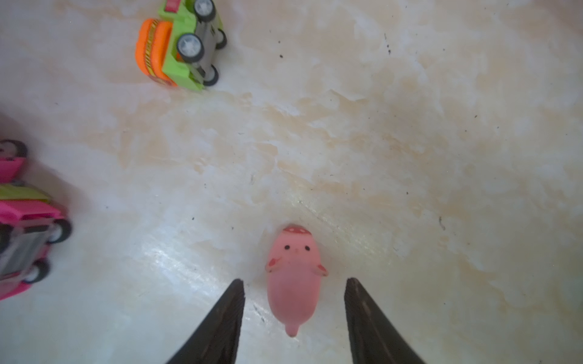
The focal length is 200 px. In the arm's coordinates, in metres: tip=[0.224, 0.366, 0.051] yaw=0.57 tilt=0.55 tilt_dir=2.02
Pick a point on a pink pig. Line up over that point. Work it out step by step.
Pink pig: at (294, 268)
Where the gripper would land: (289, 278)
Offset right in the picture ≈ 0.003 m
Offset up in the picture ≈ 0.004 m
Picture right, in the arm's axes = (cos(yaw), sin(yaw)) = (cos(0.57), sin(0.57)) = (0.842, 0.540)
Picture up, in the arm's axes = (-sin(yaw), cos(yaw)) = (-0.540, 0.842)
Move = offset right × picture right + offset up × picture up = 0.003 × (0.842, 0.540) + 0.004 × (-0.540, 0.842) = (0.000, 0.005) m
Target = tip + move = (0.224, 0.366) + (0.000, 0.005) = (0.224, 0.371) m
Length of the move = √(0.000² + 0.005²) = 0.005 m
Lined up before moving (within 0.02 m)? 0.005 < 0.02, so yes
